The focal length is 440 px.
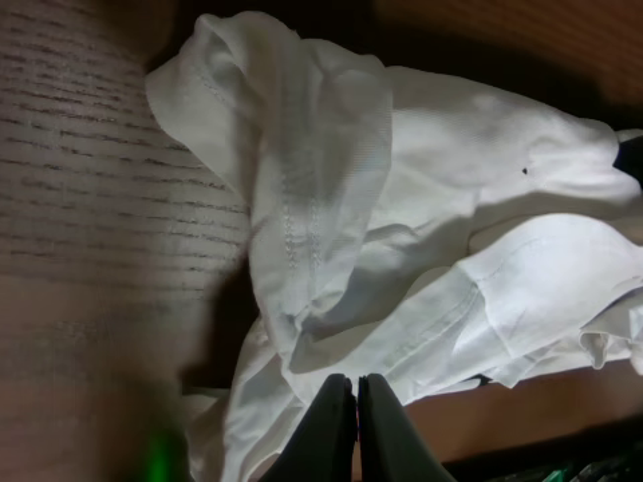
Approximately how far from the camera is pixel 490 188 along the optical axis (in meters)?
0.15

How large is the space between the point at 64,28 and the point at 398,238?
0.361ft

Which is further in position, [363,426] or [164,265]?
[164,265]

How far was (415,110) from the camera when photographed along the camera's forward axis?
12.3cm

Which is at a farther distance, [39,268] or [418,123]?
[39,268]

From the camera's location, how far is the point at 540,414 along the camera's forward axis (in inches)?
14.40

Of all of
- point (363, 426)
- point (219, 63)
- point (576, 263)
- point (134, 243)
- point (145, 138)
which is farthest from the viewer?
point (576, 263)

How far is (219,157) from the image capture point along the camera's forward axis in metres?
0.13

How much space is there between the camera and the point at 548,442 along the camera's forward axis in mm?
419

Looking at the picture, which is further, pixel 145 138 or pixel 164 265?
pixel 164 265

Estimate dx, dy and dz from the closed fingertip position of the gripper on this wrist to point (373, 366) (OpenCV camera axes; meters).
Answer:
(0.012, 0.011, 0.061)

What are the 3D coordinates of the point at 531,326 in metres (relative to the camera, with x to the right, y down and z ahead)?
(0.106, 0.043, 0.211)

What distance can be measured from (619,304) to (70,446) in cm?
29.1

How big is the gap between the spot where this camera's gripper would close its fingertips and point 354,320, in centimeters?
6.0

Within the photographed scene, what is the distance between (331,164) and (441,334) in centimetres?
8.7

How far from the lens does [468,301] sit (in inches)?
6.50

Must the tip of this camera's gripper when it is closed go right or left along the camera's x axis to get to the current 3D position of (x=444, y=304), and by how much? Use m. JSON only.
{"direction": "right", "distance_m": 0.039}

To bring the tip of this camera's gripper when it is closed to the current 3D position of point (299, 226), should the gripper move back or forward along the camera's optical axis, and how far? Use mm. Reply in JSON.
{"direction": "forward", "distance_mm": 25}

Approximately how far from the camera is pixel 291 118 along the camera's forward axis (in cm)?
11.1

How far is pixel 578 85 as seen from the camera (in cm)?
16.3

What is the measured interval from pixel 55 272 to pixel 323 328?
0.09m

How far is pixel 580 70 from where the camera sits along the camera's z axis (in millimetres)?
160

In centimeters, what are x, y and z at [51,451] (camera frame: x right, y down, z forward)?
(-12.3, 9.7, 20.8)

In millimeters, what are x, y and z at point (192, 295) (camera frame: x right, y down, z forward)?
(-50, 21, 175)

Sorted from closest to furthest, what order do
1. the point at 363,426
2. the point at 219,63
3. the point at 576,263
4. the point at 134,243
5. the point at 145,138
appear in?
the point at 363,426, the point at 219,63, the point at 145,138, the point at 134,243, the point at 576,263

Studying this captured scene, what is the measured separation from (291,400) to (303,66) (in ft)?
0.40

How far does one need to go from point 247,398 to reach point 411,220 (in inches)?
3.48
